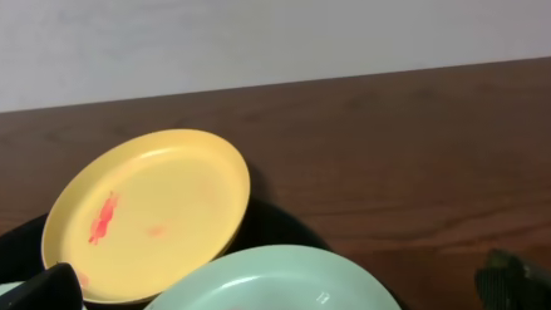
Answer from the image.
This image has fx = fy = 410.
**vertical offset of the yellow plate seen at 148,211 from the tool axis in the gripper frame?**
5.4 inches down

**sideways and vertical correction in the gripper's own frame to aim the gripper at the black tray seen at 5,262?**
9.3 inches left and 7.0 inches down

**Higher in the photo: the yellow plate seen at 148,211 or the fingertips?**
the yellow plate seen at 148,211

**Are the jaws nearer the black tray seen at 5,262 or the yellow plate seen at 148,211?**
the yellow plate

